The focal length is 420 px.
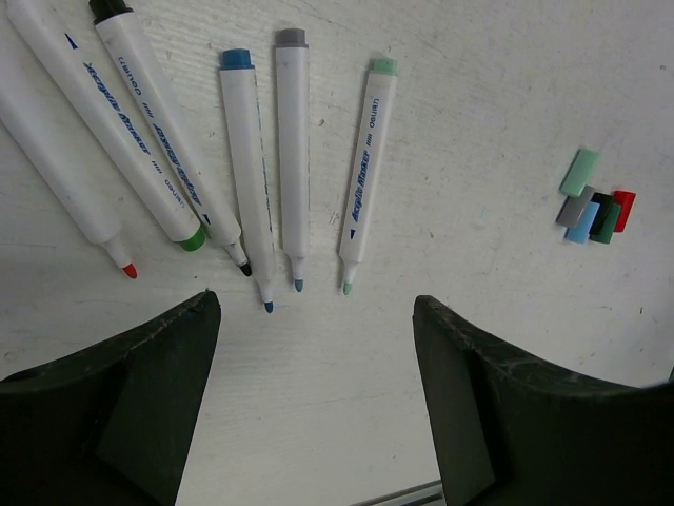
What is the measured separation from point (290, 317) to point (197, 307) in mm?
85

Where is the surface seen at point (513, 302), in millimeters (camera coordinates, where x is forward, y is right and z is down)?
(298, 133, 33)

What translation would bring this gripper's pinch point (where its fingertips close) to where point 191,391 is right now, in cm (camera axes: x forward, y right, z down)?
(-2.7, -3.6, 2.3)

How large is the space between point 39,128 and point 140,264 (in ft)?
0.19

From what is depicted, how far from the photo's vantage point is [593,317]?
14.35 inches

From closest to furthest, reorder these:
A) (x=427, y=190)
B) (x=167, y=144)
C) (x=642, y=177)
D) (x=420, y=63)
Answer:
(x=167, y=144) < (x=420, y=63) < (x=427, y=190) < (x=642, y=177)

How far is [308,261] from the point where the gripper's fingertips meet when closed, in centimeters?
5.7

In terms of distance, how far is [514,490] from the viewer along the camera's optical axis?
0.07m

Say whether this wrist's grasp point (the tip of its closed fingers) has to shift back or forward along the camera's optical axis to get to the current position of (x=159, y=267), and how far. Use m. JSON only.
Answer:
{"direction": "forward", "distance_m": 0.021}

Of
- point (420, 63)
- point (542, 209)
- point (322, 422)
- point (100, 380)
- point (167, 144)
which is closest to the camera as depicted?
point (100, 380)

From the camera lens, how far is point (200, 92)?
0.15m

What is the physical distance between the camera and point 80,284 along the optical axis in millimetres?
158

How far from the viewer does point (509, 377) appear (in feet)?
0.24

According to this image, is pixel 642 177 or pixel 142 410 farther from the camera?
pixel 642 177

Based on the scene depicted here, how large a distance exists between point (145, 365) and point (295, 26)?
0.453ft

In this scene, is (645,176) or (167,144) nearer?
(167,144)

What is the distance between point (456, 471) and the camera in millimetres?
99

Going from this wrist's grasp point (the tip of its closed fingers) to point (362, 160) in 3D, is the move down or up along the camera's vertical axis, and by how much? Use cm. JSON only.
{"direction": "up", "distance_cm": 6.1}

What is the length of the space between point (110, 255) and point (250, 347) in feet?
0.26

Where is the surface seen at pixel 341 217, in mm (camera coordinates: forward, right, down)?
(204, 6, -19)

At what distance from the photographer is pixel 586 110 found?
263 mm

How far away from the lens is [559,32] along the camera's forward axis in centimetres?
22.9

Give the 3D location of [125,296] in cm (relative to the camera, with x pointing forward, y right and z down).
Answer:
(16.8, -8.3, 1.6)

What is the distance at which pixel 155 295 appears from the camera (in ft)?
0.57

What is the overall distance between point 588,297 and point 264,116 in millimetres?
319

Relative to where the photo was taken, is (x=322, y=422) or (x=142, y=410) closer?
(x=142, y=410)

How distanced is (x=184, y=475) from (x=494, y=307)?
0.22 m
